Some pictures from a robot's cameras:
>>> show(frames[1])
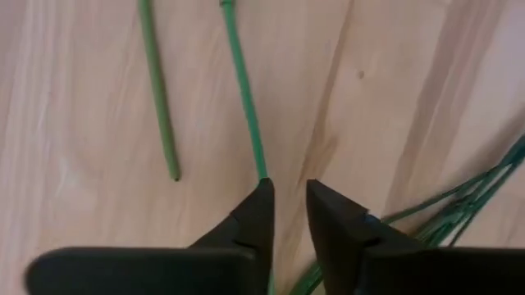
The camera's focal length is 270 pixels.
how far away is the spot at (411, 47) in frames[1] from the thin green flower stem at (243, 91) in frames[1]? About 3.0in, straight-line.
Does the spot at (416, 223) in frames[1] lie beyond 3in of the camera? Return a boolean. true
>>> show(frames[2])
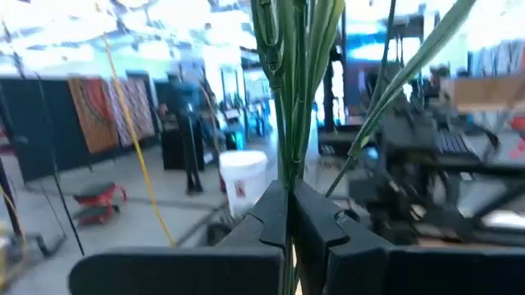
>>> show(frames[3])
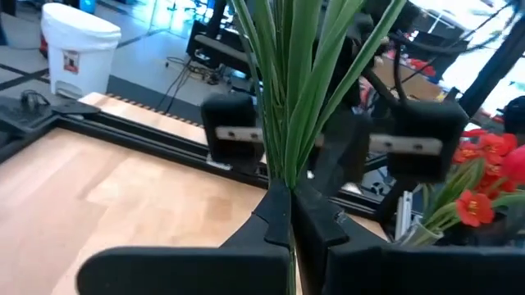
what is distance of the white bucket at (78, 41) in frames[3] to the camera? The camera is 68.1in from the white bucket at (78, 41) in frames[3].
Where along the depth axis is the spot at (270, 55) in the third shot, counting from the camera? The camera is 4.1in from the spot at (270, 55) in the third shot.
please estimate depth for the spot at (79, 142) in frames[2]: Estimated at 161.2in.
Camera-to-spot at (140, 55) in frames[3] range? Roughly 128.7in from the viewpoint.
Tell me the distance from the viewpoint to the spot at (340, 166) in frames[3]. The depth is 6.6in.
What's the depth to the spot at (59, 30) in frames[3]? I'd estimate 66.6in.
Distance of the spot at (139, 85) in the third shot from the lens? Looks like 102.6in.
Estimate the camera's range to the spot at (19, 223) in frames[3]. 12.5in.
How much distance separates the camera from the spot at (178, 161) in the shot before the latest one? The depth is 165.3in.
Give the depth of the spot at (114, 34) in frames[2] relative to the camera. The spot at (114, 34) in frames[2] sits about 175.2in away.
